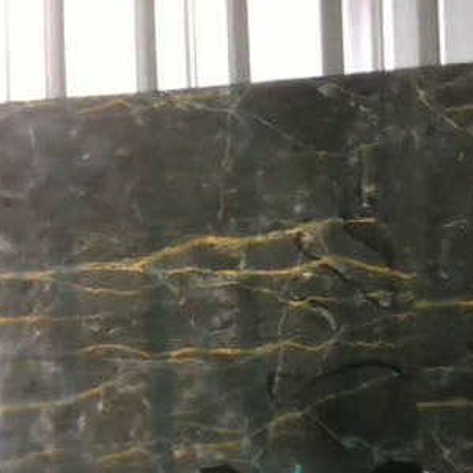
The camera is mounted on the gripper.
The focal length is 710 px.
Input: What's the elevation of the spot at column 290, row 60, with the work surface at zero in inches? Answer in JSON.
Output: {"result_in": 0.0}
